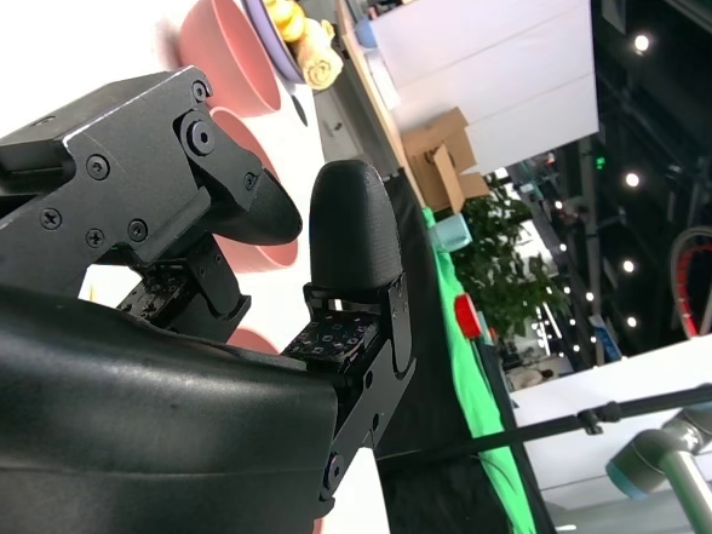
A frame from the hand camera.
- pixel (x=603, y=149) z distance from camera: 4.6 m
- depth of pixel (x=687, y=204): 3.8 m
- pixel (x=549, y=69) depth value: 2.2 m
